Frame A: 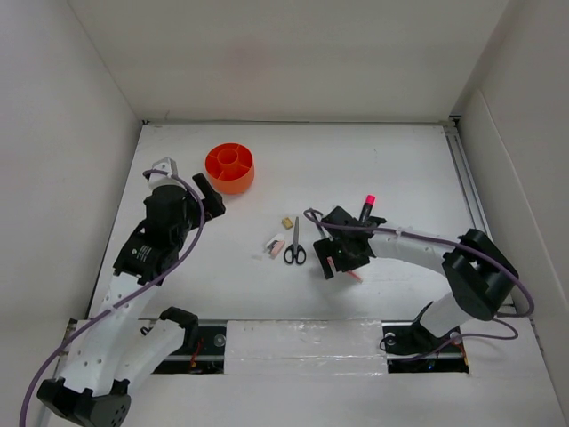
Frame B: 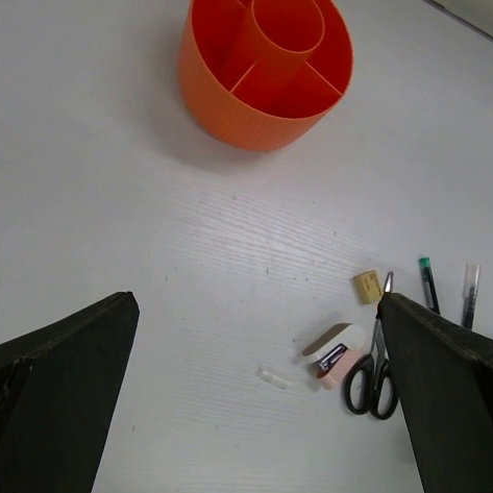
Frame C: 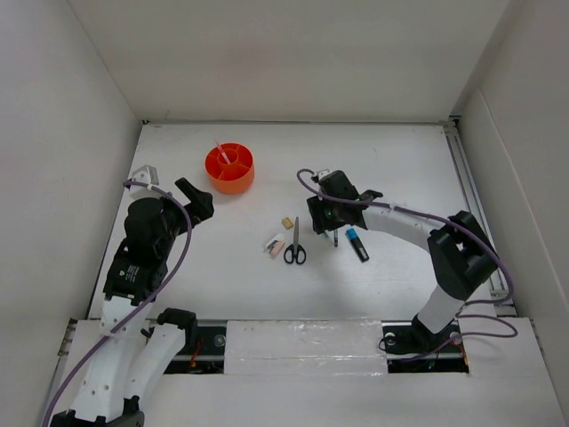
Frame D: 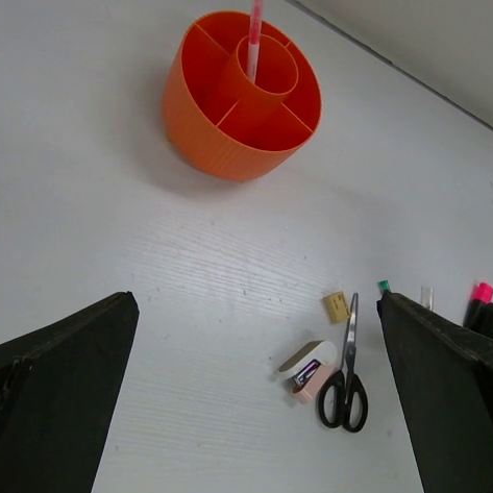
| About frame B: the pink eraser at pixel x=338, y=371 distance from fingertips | 26.8cm. |
